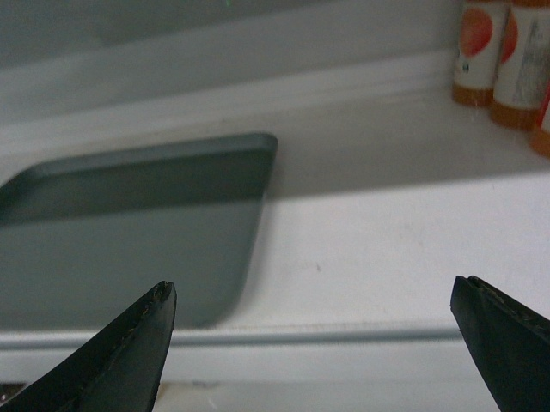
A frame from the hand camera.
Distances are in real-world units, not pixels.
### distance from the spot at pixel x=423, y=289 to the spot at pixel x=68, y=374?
20.7 centimetres.

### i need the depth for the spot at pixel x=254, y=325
22.4 centimetres.

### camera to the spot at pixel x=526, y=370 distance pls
7.5 centimetres.

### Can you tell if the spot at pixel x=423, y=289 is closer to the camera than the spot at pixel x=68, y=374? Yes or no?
No.

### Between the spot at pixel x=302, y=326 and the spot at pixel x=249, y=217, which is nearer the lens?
The spot at pixel x=302, y=326.

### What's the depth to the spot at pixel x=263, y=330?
21.9 centimetres.

